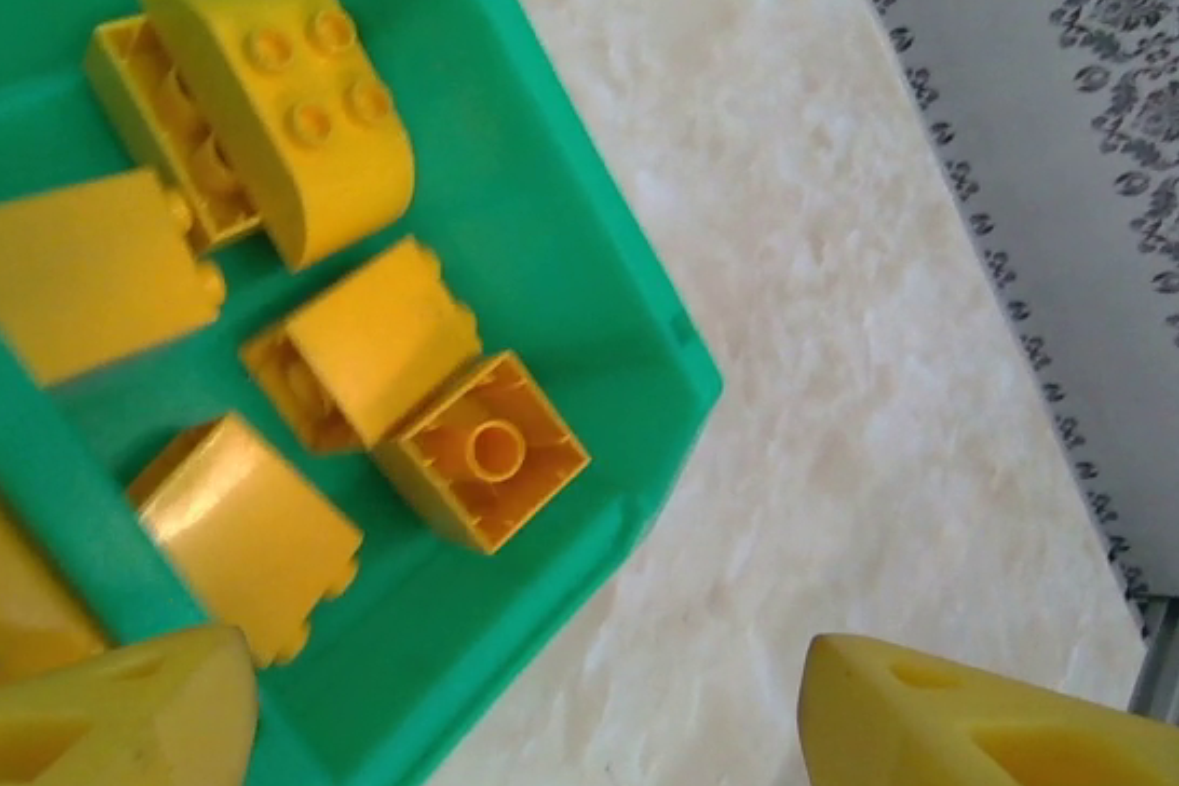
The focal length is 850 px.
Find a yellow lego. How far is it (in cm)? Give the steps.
Position in the image: (309, 98)
Opposite edges: (219, 137), (363, 51)
Size in pixels = sqrt((363 - 219)^2 + (137 - 51)^2) = 168 px
Physical size ≈ 3.6 cm
Distance from the camera = focal length * physical size / size in pixels = 850 * 3.6 / 168 = 18.2 cm
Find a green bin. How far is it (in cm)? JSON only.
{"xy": [532, 208], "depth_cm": 17.9}
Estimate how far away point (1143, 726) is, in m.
0.070
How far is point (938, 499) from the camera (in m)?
0.370
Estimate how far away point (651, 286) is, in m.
0.175
